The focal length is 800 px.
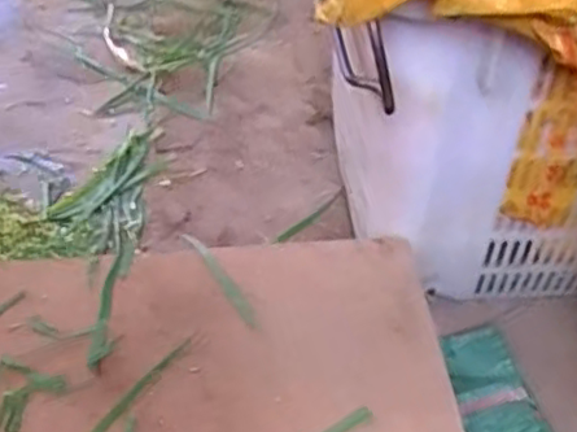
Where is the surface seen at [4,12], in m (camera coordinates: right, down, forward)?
(-0.504, -0.361, 1.419)

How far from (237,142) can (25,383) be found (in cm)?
54.0

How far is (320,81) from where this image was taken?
1128 mm

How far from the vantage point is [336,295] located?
66.7 cm

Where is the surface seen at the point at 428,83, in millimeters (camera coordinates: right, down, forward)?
(104, -98, 627)

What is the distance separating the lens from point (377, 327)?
0.638 metres

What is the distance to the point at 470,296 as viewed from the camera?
2.730 feet

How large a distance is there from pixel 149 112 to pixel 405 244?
52.0 centimetres

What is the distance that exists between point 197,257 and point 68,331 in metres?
0.133

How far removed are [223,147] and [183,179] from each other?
82 mm

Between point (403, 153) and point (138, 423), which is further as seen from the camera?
point (403, 153)

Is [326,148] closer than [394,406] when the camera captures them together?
No

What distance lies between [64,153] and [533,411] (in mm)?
655

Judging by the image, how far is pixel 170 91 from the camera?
113.8 centimetres

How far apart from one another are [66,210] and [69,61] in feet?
1.231

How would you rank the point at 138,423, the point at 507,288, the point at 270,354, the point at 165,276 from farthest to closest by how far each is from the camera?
the point at 507,288 > the point at 165,276 > the point at 270,354 > the point at 138,423

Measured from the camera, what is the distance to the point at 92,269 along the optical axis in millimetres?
679

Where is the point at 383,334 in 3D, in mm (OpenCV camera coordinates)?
(74, 93, 633)

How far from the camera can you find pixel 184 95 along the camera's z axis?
1116mm

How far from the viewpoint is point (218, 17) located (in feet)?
4.267

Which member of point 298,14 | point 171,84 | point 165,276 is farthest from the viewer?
point 298,14

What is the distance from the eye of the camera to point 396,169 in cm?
70.8

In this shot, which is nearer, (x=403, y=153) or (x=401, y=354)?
(x=401, y=354)
